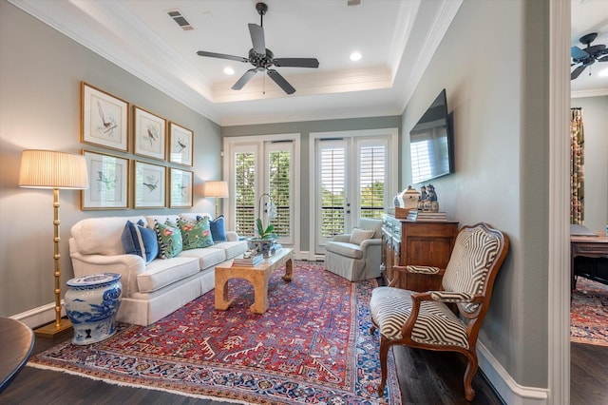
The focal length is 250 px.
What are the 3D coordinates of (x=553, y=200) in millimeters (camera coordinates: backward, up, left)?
(-1355, 13, -1356)

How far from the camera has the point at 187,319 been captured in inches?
98.3

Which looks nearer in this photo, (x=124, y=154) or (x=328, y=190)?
(x=124, y=154)

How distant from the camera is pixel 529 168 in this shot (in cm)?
139

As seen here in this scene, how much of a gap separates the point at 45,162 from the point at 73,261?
1070 millimetres

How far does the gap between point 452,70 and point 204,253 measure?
348 centimetres

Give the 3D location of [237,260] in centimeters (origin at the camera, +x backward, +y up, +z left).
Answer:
(-283, -65, 75)

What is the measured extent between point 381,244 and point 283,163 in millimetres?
2647

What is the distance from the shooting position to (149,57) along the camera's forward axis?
131 inches

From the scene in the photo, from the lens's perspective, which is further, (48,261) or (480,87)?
(48,261)

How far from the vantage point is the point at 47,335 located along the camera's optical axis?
7.04 ft

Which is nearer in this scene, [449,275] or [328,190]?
[449,275]

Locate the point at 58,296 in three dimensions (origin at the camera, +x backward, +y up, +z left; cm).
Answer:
(-227, -85, 223)

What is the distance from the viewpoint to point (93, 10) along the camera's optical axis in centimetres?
254

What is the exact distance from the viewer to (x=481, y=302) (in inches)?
58.0

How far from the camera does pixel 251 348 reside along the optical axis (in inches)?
79.4

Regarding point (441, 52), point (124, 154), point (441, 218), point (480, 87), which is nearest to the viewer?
point (480, 87)

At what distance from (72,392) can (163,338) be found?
2.11ft

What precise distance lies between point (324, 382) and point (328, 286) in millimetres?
1884

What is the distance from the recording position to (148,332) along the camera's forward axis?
7.38ft

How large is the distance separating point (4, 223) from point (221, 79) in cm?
350

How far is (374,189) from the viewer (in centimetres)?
494

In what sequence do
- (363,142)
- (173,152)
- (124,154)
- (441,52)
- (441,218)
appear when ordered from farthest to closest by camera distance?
(363,142), (173,152), (124,154), (441,52), (441,218)
